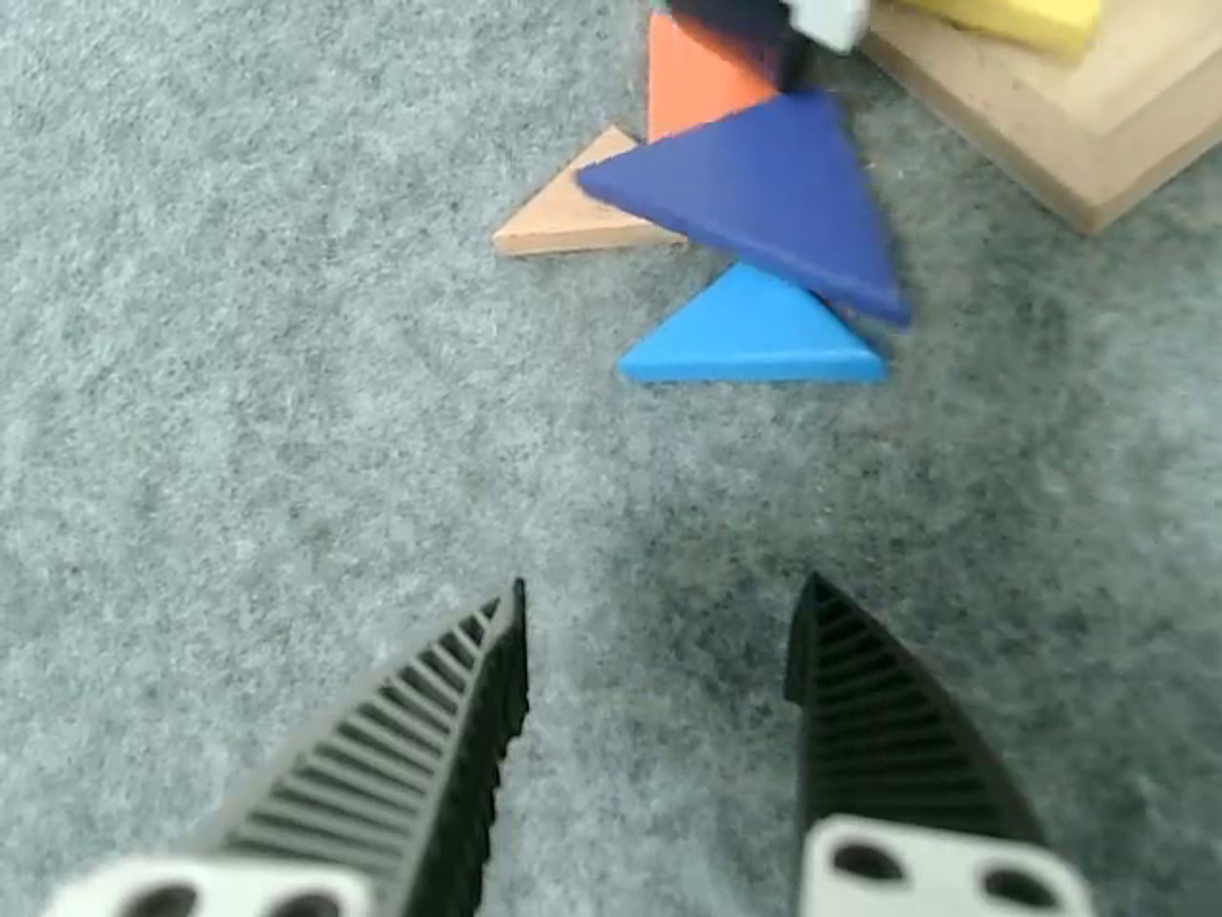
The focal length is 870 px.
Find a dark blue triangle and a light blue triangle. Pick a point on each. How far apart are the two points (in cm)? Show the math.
Dark blue triangle: at (764, 180), depth ~ 14.1 cm
Light blue triangle: at (755, 337), depth ~ 14.0 cm
Offset across the image ~ 2.5 cm
Depth offset = 14.1 - 14.0 = 0.1 cm
Total distance = sqrt(offset across the image**2 + depth offset**2) = sqrt(2.5**2 + 0.1**2) = 2.5 cm
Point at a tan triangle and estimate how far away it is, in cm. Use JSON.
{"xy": [564, 218], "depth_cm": 16.2}
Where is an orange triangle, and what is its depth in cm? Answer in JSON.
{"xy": [697, 75], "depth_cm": 15.8}
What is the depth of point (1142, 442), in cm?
12.9
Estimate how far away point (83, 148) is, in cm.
21.1
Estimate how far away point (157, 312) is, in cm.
19.2
